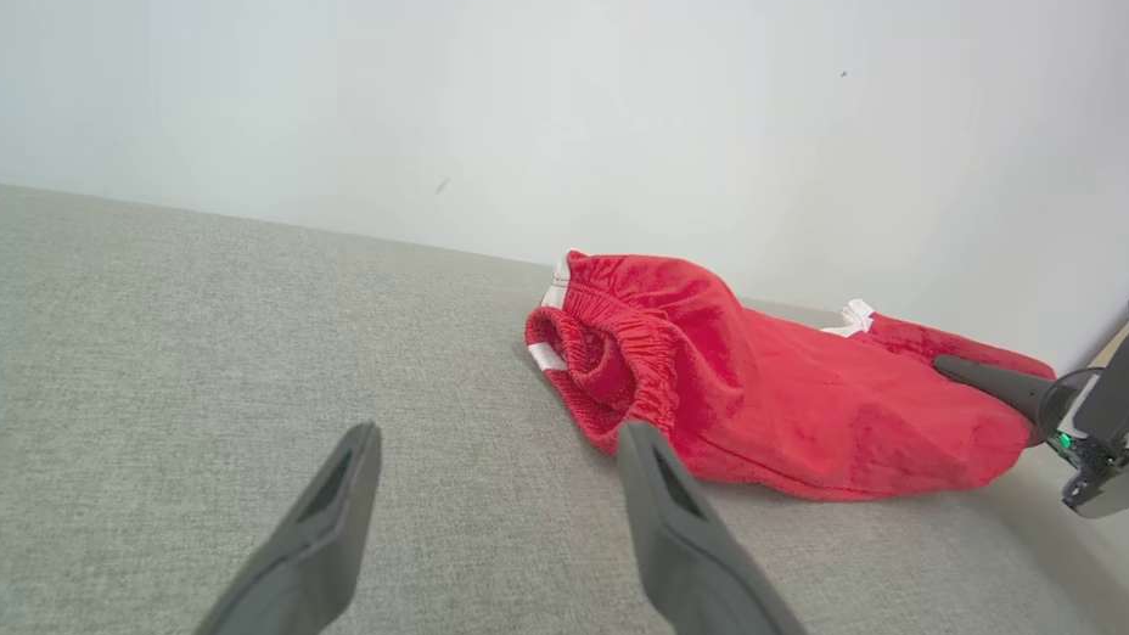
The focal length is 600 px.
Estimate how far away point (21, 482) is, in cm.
15.6
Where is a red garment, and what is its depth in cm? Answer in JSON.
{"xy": [798, 409], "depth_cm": 24.9}
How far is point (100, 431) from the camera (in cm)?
17.6
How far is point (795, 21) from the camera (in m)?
0.531
